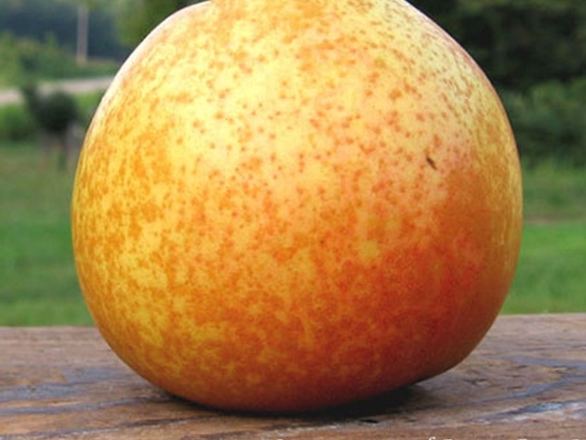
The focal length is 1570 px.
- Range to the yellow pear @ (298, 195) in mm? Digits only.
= 248
